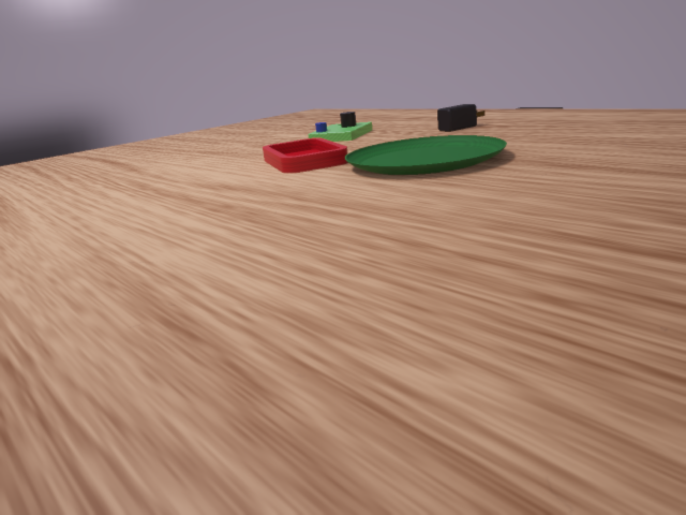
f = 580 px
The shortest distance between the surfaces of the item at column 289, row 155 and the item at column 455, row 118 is 14.7 cm.
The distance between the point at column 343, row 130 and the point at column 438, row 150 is 19.1 cm.
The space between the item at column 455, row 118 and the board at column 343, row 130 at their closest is 9.8 cm.
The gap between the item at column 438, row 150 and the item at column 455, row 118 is 9.8 cm.
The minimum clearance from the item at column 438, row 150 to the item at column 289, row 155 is 0.7 cm.
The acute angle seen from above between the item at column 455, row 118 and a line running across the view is 32 deg.
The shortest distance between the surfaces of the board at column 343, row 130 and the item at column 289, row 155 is 6.2 cm.
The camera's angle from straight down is 71 deg.
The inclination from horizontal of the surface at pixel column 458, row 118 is 90 deg.
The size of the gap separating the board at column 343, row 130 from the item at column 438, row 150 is 12.2 cm.
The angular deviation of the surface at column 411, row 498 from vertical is 90 deg.
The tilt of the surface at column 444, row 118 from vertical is 0 deg.
